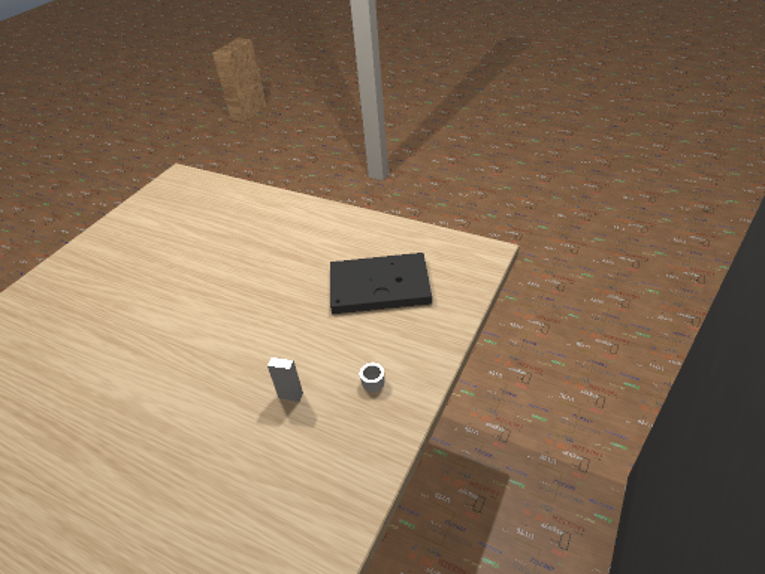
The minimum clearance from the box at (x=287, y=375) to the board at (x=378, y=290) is 157mm.
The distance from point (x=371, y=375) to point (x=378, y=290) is 168mm.
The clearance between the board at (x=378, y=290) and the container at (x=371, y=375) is 128mm.
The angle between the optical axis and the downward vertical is 46 deg.
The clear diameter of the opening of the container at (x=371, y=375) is 26mm.
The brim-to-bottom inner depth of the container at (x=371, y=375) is 20mm.
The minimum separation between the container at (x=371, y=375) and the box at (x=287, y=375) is 84mm.
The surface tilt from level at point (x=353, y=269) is 0 deg.
